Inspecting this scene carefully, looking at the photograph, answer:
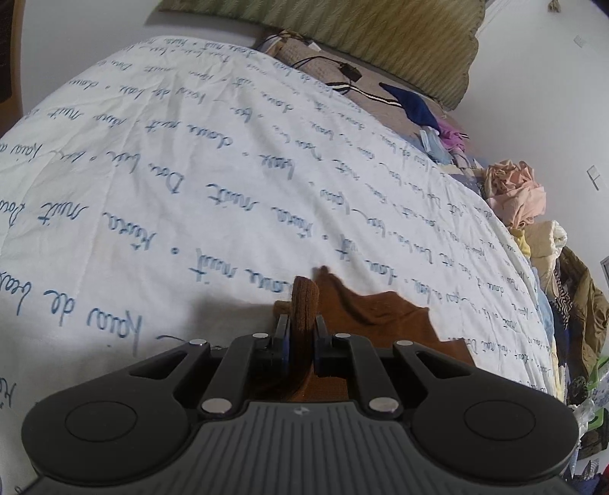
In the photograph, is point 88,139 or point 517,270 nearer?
point 88,139

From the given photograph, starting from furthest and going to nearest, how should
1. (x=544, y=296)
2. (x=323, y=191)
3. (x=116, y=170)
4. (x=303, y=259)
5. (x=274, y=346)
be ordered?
1. (x=544, y=296)
2. (x=323, y=191)
3. (x=303, y=259)
4. (x=116, y=170)
5. (x=274, y=346)

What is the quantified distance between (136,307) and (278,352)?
114 mm

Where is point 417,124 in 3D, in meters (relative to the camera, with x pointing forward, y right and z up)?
(0.914, 0.431, 0.472)

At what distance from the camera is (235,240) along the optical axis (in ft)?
0.73

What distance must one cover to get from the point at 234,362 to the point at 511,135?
2337 mm

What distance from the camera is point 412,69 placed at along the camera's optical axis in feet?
3.99

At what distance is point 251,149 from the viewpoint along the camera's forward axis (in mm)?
279

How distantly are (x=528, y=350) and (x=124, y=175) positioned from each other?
732mm

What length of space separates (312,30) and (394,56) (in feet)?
1.68

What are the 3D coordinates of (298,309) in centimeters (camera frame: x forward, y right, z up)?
(14.2, -0.1, -2.9)

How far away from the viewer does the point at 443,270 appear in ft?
1.28

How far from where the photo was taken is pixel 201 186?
0.23 meters

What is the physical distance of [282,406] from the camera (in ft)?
0.20

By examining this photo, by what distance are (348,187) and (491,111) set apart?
215.2 centimetres

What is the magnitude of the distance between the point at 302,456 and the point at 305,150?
32.5 centimetres

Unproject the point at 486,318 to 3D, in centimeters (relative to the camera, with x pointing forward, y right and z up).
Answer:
(40.5, 31.8, -11.1)

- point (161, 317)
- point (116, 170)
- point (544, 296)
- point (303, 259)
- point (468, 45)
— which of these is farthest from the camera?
point (468, 45)

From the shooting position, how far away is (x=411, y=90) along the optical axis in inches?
53.73

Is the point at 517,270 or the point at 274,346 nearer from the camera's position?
the point at 274,346

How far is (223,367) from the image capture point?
0.247 ft

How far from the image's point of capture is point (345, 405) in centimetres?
6.1

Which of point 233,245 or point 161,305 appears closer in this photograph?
point 161,305
